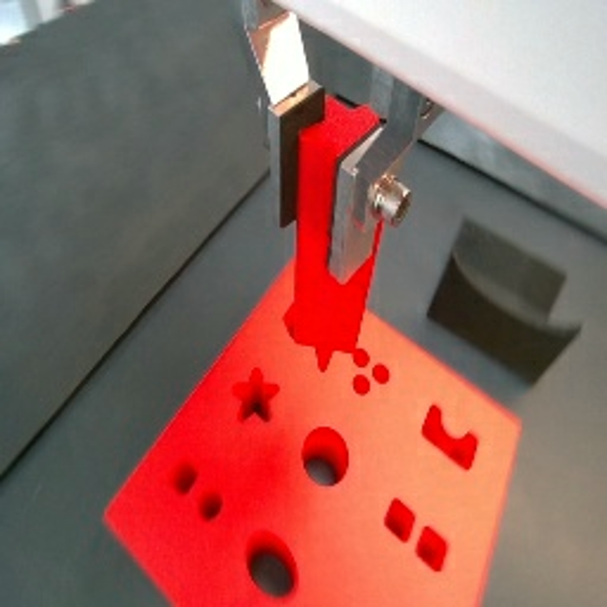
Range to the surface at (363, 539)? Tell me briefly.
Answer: I'd estimate 0.257 m.
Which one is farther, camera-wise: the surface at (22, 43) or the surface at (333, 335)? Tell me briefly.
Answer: The surface at (22, 43) is deeper.
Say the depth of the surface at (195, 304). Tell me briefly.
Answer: I'd say 0.404 m.
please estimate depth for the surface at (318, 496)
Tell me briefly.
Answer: 0.269 m, roughly.
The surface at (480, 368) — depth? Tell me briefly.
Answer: 0.387 m, roughly.
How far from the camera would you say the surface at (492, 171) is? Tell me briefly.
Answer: It's roughly 0.533 m from the lens.
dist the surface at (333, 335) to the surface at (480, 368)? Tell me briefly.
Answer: About 0.263 m apart.
